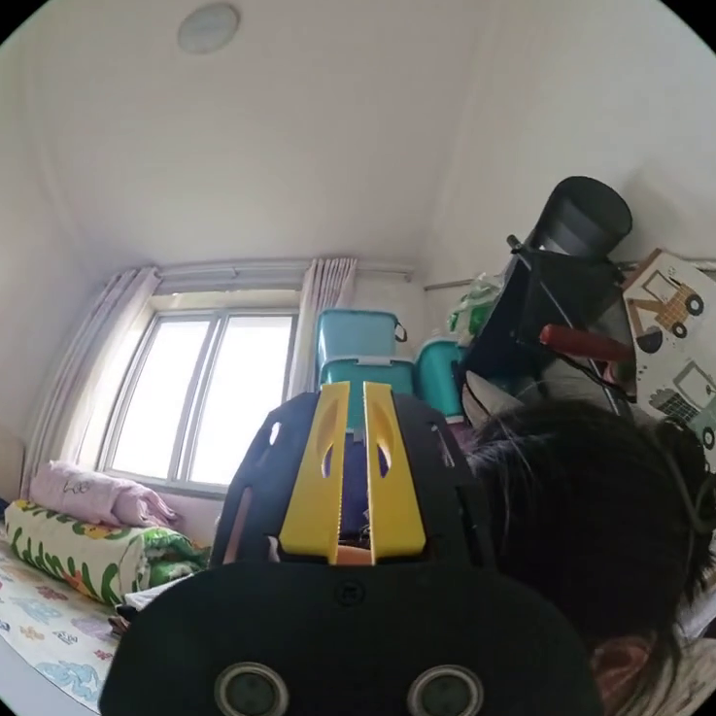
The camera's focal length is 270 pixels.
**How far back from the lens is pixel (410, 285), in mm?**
Roughly 2907 mm

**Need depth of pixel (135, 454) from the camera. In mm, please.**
Roughly 1949 mm

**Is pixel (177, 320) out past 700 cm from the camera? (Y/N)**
N

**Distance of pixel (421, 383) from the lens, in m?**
Roughly 1.419 m

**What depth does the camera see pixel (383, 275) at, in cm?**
Roughly 295.9 cm

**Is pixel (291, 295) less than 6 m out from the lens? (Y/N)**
Y

